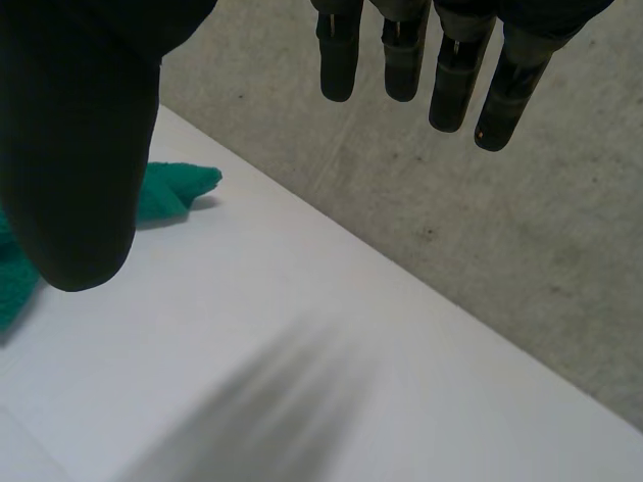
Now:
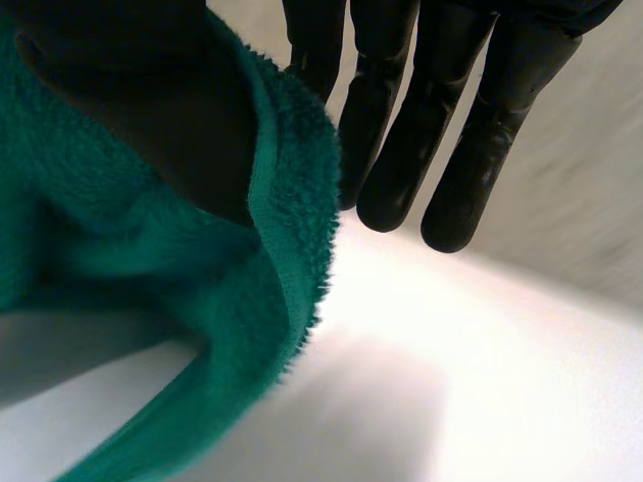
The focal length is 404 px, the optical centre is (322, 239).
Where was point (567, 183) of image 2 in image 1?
[405, 173]
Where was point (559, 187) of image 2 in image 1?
[399, 175]
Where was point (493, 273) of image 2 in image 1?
[332, 233]
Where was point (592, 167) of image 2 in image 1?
[424, 165]
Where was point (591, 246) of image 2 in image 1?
[412, 227]
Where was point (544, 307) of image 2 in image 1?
[352, 265]
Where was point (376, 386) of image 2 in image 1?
[155, 283]
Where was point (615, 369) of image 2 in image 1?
[367, 313]
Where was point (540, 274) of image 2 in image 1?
[373, 242]
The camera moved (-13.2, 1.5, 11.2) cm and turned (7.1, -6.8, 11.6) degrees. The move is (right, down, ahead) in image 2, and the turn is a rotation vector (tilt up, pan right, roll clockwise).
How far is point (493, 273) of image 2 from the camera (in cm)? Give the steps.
Same point in image 1: (332, 233)
Lens distortion: small
Without the rotation = (332, 233) rotated by (-7.1, 6.8, -11.6) degrees = (384, 276)
Parallax in x = 384 - 493 = -109 px
Pixels from centre = 384 - 322 = 62 px
Depth = (focal length × move right - pixels from centre × move ahead) / parallax = (404 × (-13.2) - 62 × 11.2) / (-109) = (-5332.8 - 694.4) / (-109) = -6027.2 / (-109) = 55.3 cm
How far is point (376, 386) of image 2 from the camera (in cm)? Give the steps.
Same point in image 1: (155, 283)
Lens distortion: small
Without the rotation = (155, 283) rotated by (-7.1, 6.8, -11.6) degrees = (222, 359)
Parallax in x = 222 - 376 = -154 px
Pixels from centre = 222 - 322 = -100 px
Depth = (focal length × move right - pixels from centre × move ahead) / parallax = (404 × (-13.2) - (-100) × 11.2) / (-154) = (-5332.8 - (-1120)) / (-154) = -4212.8 / (-154) = 27.4 cm
